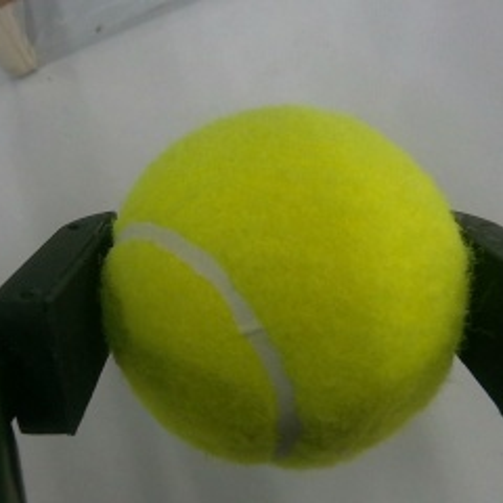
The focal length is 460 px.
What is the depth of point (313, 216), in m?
0.07
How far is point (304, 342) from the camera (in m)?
0.07
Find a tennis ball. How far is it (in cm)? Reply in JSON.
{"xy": [283, 281], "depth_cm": 7.0}
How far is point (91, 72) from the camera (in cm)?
16.4
